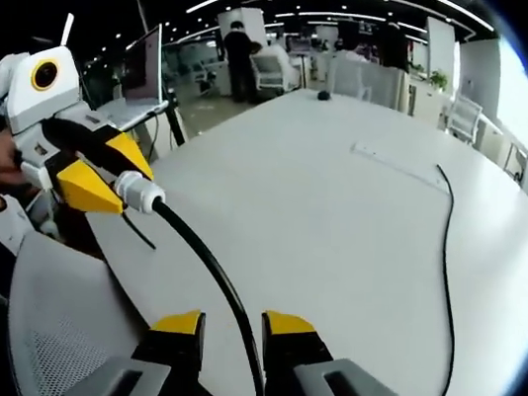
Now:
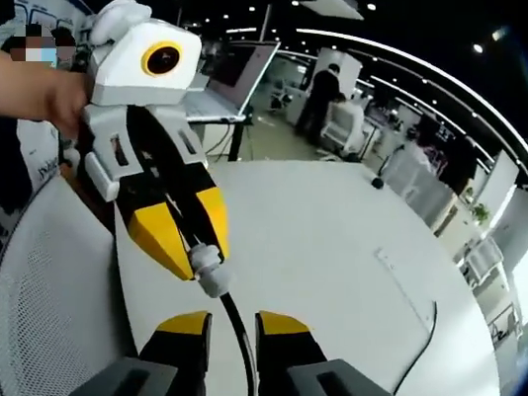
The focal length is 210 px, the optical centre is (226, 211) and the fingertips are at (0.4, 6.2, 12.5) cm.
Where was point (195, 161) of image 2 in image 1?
[101, 126]
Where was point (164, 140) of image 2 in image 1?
[73, 126]
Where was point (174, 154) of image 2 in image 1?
[82, 130]
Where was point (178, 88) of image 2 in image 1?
[71, 88]
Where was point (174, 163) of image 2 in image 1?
[85, 138]
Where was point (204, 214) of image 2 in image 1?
[117, 154]
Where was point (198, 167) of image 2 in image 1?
[105, 128]
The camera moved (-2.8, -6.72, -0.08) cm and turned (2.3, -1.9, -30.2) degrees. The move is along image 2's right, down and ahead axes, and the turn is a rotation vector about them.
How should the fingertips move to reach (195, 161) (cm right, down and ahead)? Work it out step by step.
Match in image 1: (101, 126)
Lens distortion: too large to triangulate
Estimated depth ≈ 14.5 cm
Right of the camera ≈ -2.2 cm
Down from the camera ≈ -3.6 cm
Offset = (right, down, depth) - fingertips = (-2.2, -3.6, 14.5) - (0.4, 6.2, 12.5) = (-2.6, -9.8, 2.0) cm
Between the fingers? no
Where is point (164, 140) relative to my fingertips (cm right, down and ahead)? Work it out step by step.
Match in image 1: (73, 126)
Lens distortion: too large to triangulate
Estimated depth ≈ 14.6 cm
Right of the camera ≈ -4.6 cm
Down from the camera ≈ -5.3 cm
Offset = (right, down, depth) - fingertips = (-4.6, -5.3, 14.6) - (0.4, 6.2, 12.5) = (-5.0, -11.5, 2.1) cm
Between the fingers? no
